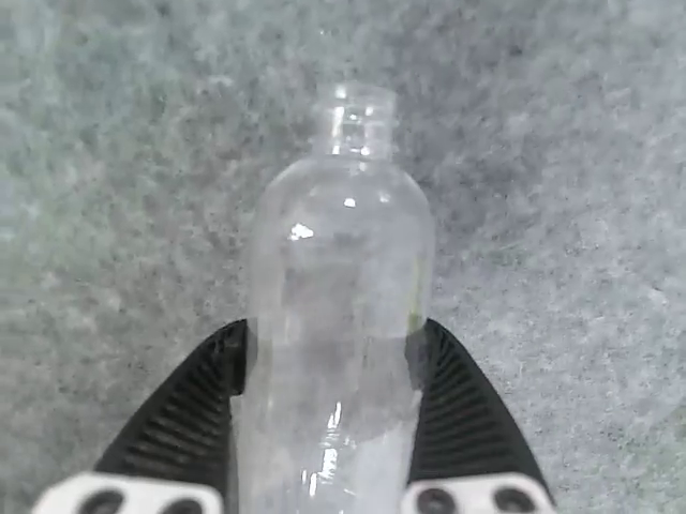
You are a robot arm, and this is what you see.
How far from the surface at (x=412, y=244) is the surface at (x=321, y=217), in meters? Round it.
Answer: 0.03 meters
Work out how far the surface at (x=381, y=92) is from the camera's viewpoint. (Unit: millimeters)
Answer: 140 millimeters
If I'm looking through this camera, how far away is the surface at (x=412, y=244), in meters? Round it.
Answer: 0.14 meters
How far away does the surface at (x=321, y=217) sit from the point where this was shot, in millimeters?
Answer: 132 millimeters
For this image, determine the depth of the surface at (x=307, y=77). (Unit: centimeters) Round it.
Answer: 14 centimeters
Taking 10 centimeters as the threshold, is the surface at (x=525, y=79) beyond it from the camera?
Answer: Yes
